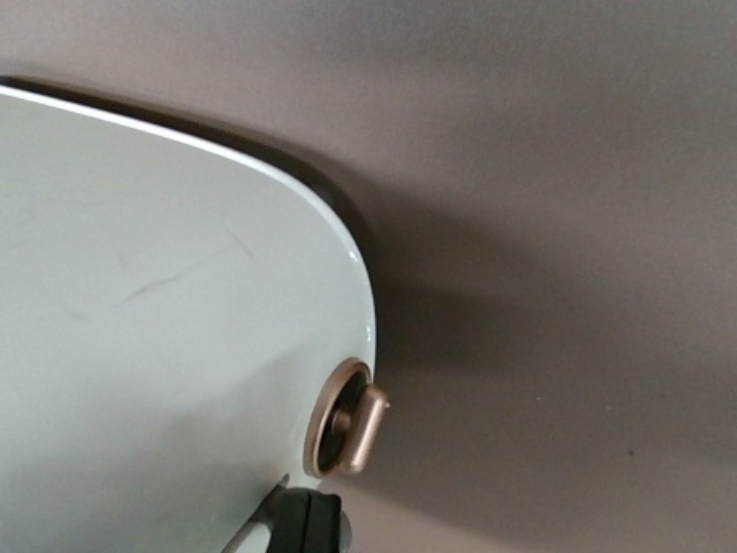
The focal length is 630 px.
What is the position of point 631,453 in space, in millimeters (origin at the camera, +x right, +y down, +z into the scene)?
(87, 59, 204)

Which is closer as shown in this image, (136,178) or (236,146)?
(136,178)

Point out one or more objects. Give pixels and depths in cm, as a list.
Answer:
- toaster button [353, 419]: 19.2 cm

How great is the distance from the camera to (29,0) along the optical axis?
23.1cm

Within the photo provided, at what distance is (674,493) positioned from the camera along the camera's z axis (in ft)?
0.669

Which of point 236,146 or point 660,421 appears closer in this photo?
point 660,421

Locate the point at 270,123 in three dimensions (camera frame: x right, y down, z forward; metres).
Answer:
(-0.033, -0.051, 0.209)

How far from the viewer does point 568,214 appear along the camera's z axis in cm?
17.9

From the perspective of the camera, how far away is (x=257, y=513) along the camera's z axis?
15.9cm

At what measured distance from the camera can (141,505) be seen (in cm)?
12.1

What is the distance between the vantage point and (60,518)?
109 mm

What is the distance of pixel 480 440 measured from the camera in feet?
0.758

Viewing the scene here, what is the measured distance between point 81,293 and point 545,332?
0.136m

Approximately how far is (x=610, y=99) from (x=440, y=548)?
20.0 centimetres

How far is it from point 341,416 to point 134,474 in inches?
3.12

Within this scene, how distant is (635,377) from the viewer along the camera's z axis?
192 millimetres

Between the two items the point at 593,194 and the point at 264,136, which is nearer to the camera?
the point at 593,194

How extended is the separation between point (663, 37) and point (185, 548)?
0.161m
